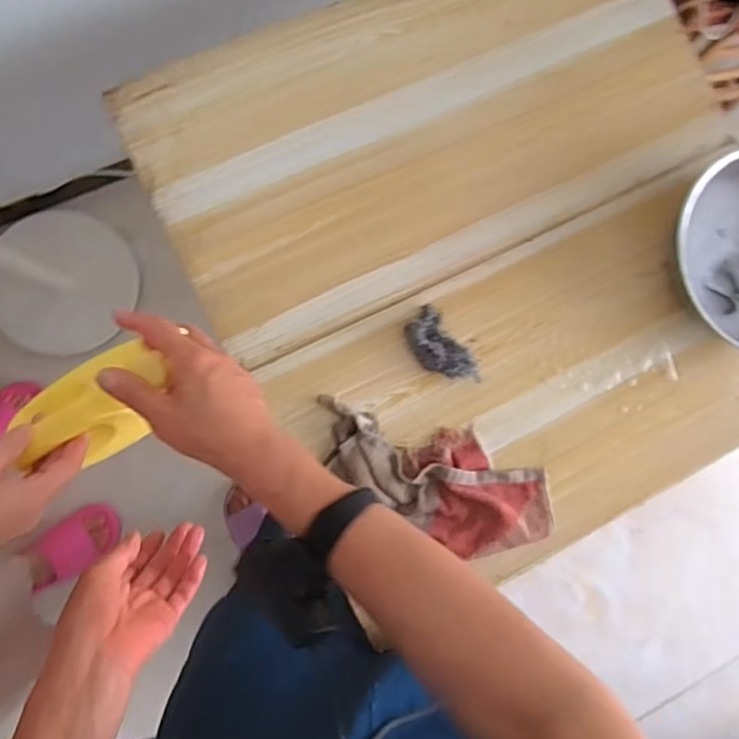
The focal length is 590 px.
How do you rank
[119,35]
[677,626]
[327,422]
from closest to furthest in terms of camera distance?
1. [327,422]
2. [119,35]
3. [677,626]

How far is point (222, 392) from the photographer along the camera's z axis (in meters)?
0.41

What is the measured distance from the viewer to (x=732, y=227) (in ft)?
2.63

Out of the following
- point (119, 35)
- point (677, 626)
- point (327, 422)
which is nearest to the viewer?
point (327, 422)

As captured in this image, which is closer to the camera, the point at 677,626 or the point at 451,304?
the point at 451,304

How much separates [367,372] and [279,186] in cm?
26.9

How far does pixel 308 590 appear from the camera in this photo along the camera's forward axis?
0.36m

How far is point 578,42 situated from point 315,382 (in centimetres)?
58.9

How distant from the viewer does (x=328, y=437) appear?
754mm

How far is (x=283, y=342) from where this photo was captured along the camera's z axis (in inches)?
30.17

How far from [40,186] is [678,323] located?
122.0 centimetres

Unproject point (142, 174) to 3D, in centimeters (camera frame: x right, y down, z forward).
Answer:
(-28.4, -24.5, 74.9)

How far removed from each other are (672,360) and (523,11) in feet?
1.73

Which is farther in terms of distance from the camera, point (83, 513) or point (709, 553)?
point (709, 553)

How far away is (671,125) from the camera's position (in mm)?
810

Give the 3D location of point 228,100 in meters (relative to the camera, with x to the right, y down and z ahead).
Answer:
(-0.182, -0.349, 0.766)

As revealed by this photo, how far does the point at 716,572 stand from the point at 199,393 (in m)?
1.39

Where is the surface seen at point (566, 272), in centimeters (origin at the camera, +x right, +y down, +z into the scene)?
(27.2, -13.4, 80.6)

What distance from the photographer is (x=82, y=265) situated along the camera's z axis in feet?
3.97

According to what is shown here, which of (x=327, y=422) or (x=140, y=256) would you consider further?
(x=140, y=256)

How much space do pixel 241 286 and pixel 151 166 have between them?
186mm

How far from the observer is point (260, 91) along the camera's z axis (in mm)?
771

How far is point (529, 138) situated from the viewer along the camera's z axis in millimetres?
768
